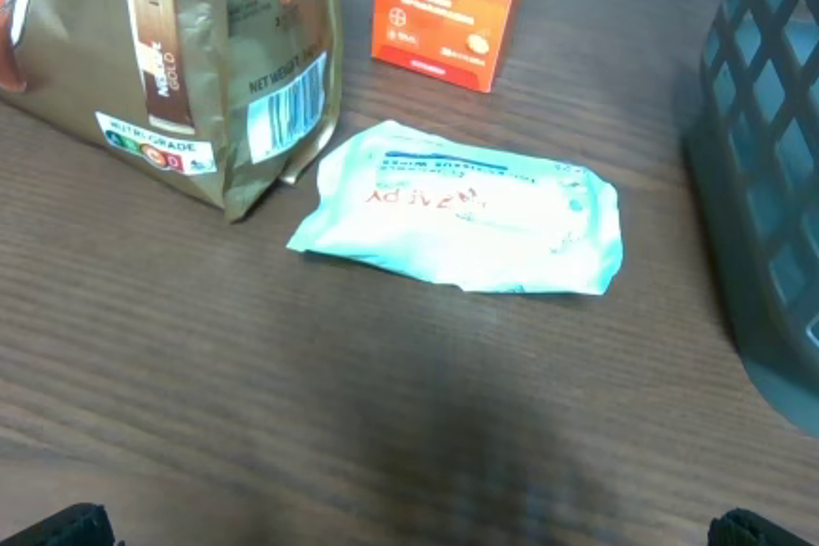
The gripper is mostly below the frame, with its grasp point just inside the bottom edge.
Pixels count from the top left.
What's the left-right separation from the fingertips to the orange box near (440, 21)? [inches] 0.6 in to the right
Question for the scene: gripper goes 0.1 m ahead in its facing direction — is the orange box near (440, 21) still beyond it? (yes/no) Yes
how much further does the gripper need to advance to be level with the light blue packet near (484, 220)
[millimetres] About 157 mm
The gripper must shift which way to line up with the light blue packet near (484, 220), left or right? Right
